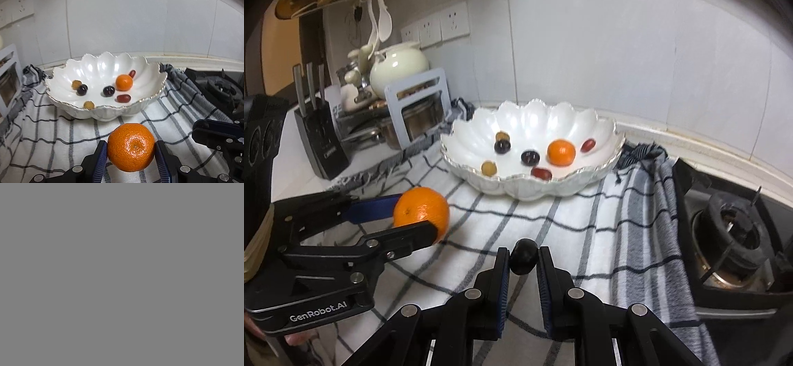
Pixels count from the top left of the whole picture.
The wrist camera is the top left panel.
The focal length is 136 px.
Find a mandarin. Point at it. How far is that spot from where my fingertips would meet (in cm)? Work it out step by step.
Where the fingertips would meet: pixel (130, 144), depth ≈ 13.1 cm
Mandarin: pixel (131, 150), depth ≈ 10.8 cm
Ahead = object depth − fingertip depth = 10.8 − 13.1 = -2.3 cm
Right of the fingertips ≈ 0.1 cm
Down from the fingertips ≈ -0.1 cm
Distance = √(ahead² + right² + down²) = √((-2.3)² + 0.1² + (-0.1)²) = 2.3 cm
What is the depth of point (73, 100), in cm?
29.7
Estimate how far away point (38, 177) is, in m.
0.062
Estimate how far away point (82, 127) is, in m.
0.252
